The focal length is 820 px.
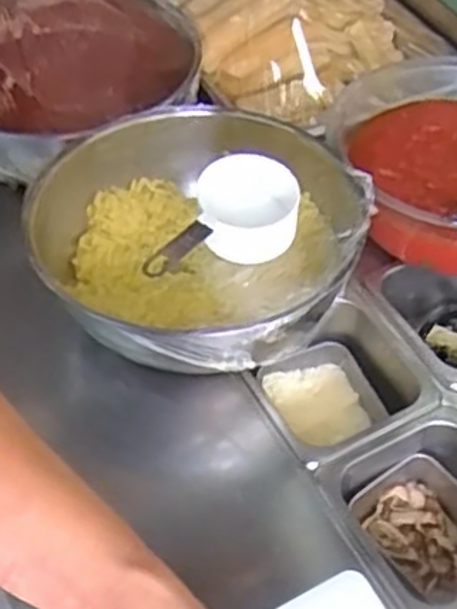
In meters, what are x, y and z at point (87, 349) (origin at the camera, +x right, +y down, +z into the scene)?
(-0.133, 0.045, 0.813)

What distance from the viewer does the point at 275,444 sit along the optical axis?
2.477 feet

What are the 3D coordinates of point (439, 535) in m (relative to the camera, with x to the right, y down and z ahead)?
(0.200, 0.220, 0.746)

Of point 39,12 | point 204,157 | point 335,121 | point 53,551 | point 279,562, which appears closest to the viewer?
point 53,551

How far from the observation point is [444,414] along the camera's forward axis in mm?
750

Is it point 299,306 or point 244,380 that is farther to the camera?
point 244,380

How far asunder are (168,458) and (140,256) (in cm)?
23.2

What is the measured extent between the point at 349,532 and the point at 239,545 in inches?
3.74

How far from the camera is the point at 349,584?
0.65 m

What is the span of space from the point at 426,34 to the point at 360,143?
245mm

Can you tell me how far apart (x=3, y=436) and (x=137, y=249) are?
0.47 metres

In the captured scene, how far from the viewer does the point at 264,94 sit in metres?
1.01

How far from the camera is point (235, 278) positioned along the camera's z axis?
2.586 feet

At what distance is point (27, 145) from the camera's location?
0.89 meters

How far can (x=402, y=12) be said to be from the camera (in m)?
1.13

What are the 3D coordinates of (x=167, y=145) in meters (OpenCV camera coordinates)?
(-0.060, -0.160, 0.874)

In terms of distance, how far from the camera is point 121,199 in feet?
2.94

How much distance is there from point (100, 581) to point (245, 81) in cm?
74.3

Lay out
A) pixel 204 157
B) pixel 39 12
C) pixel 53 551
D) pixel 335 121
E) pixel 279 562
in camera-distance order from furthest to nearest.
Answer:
pixel 39 12
pixel 335 121
pixel 204 157
pixel 279 562
pixel 53 551

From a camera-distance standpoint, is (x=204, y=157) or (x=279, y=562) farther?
(x=204, y=157)

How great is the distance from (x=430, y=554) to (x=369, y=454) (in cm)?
11.5

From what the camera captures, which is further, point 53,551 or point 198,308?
point 198,308

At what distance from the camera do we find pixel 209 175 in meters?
0.80
